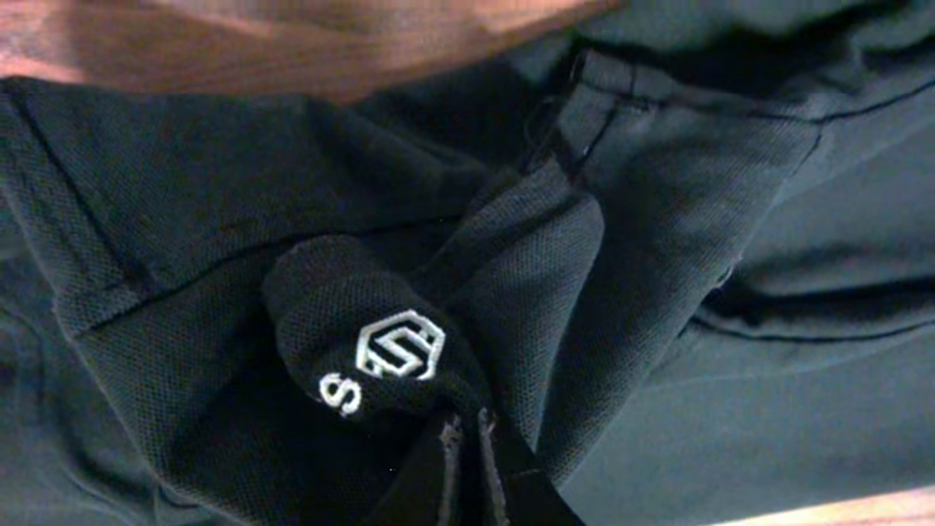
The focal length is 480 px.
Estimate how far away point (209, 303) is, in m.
0.10
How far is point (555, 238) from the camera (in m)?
0.11
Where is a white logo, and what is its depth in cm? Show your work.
Position in the image: (401, 342)
Opposite edges: (358, 342), (442, 345)
Apparent size = √((442 − 358)² + (345 − 342)²) = 84 px
Actual size ≈ 1.6 cm
Distance from the camera = focal length × actual size ÷ apparent size = 480 × 1.6 ÷ 84 = 9.1 cm
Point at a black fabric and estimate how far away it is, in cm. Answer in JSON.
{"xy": [647, 228], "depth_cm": 13.3}
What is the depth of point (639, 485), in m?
0.21
